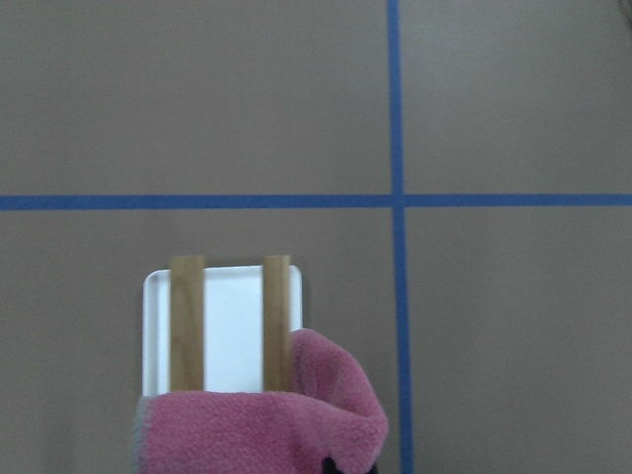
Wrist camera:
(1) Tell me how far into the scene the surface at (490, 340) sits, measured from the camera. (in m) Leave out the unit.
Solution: 0.362
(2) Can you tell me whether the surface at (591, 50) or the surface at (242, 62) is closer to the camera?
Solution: surface at (242, 62)
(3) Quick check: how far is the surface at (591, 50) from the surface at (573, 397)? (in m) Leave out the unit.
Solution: 0.300
